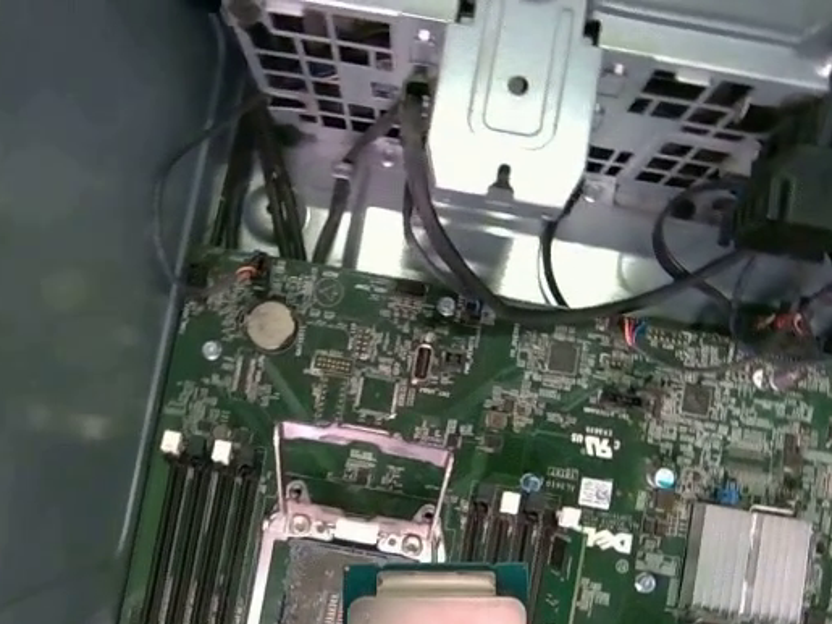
After spinning the image a full circle, would the motherboard at (687, 510) lie left or right of centre?
=> Right
Which side of the image centre has room free of the silver heatsink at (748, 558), left or right?
=> Left
